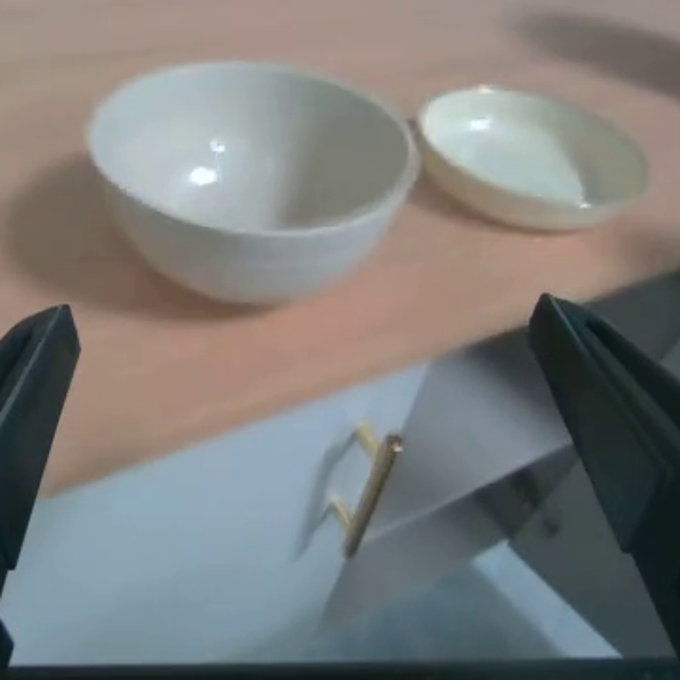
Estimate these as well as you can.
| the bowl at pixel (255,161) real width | 5in |
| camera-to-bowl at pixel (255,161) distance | 14in |
